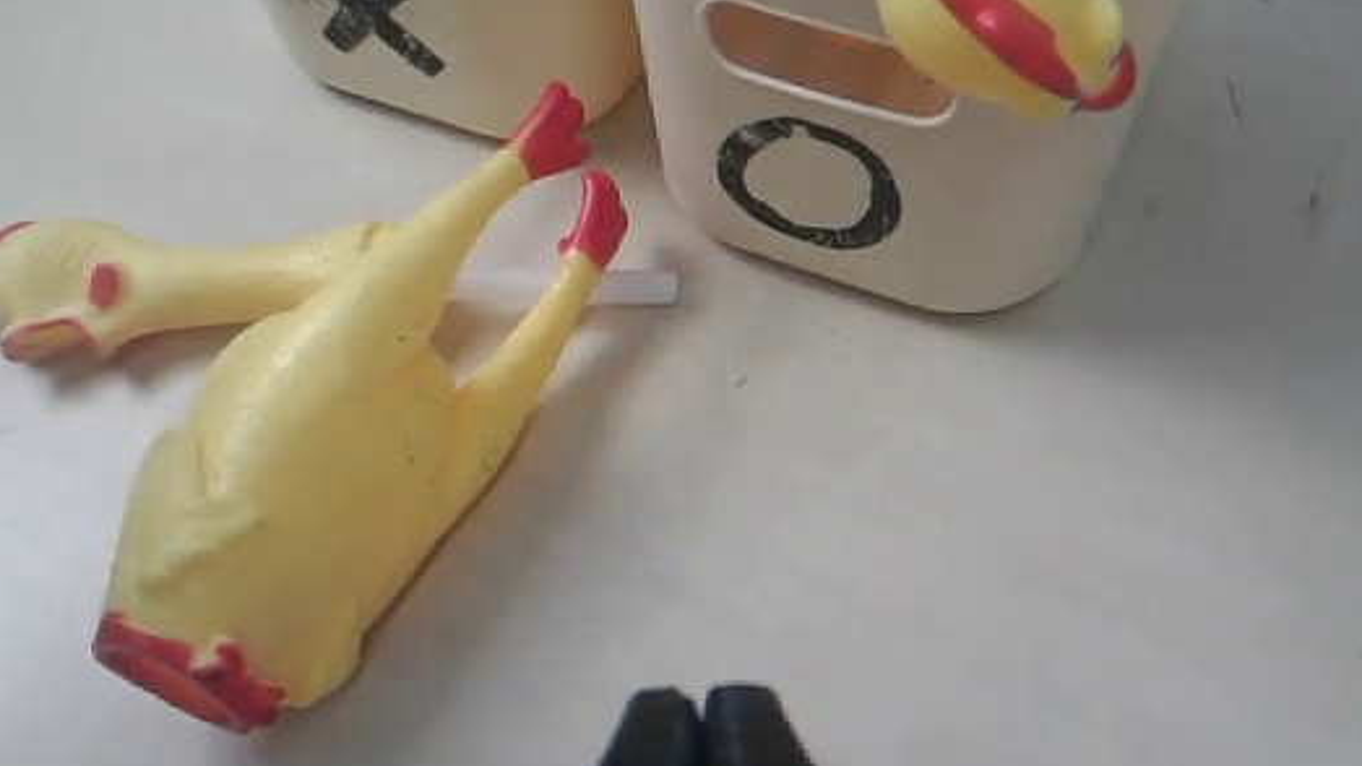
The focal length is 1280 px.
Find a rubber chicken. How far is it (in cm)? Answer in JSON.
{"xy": [332, 452], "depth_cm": 34.7}
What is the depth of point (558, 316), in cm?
42.8
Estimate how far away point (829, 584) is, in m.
0.393
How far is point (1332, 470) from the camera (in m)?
0.407
